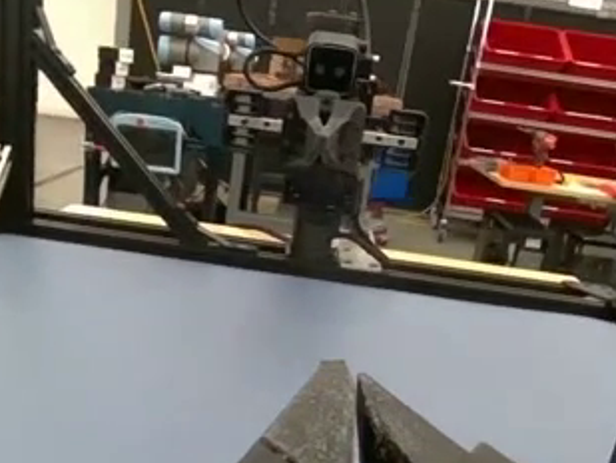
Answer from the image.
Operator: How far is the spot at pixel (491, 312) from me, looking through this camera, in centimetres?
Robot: From where the picture was taken, the spot at pixel (491, 312) is about 73 centimetres away.
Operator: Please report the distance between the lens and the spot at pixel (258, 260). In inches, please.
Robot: Looking through the camera, the spot at pixel (258, 260) is about 30 inches away.
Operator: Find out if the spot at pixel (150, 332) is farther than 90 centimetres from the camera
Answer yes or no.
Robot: no
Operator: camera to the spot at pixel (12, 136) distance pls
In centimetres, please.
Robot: The camera sees the spot at pixel (12, 136) at a depth of 72 centimetres.
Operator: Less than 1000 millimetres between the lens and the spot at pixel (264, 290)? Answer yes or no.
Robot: yes
